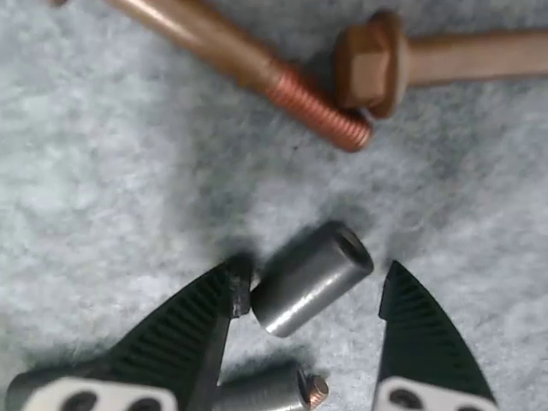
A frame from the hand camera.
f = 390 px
Compute the depth of the spot at pixel <251, 104> in camera coordinates. No need to be exact. Spell it out. Nine centimetres
Please estimate how far the carpet located at <104, 171> lies from the spot at pixel <293, 382>. No need to be exact. Spell it out. Ten centimetres
The hex-headed metal bolt located at <224, 53> and the short cylindrical metal sleeve located at <310, 277>: how much farther off is the second one? No need to be exact. Spell it out. Three centimetres
What's the distance to the carpet located at <104, 171> from the camera position? No need to be exact. Spell it out. Ten centimetres
